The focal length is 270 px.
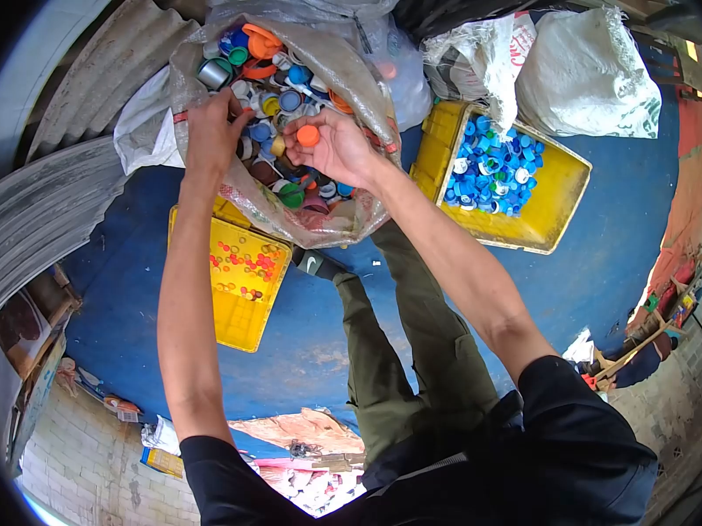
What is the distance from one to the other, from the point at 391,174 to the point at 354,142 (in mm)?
61

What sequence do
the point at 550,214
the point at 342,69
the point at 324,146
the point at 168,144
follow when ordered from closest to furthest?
1. the point at 342,69
2. the point at 324,146
3. the point at 168,144
4. the point at 550,214

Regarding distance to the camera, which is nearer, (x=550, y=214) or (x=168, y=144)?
(x=168, y=144)

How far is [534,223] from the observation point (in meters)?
1.017

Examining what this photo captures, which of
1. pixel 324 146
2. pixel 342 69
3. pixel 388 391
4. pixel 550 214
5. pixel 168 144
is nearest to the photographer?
pixel 342 69

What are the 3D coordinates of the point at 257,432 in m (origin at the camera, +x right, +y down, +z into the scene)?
(-1.175, 2.067, 2.674)

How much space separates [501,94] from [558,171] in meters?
0.733

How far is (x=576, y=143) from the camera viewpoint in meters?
0.864

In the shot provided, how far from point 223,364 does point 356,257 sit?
1.270 m

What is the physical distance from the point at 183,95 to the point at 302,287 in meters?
1.100

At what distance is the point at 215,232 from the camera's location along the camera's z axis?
43.42 inches

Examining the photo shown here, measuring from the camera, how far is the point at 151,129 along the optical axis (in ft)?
1.719

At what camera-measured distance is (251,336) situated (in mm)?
1167

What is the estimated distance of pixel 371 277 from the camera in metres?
1.290

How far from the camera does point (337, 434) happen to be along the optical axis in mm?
2485

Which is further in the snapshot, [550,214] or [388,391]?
[550,214]

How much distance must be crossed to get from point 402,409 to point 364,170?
49.0 centimetres

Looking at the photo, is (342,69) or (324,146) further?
(324,146)

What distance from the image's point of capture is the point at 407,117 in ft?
2.071

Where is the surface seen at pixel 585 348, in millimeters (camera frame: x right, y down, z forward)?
(2379, 883, 1862)

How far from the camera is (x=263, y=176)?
1.421 ft

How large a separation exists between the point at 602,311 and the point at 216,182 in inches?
116.35

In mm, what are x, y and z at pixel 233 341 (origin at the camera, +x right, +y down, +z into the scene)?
(-522, 342, 1076)
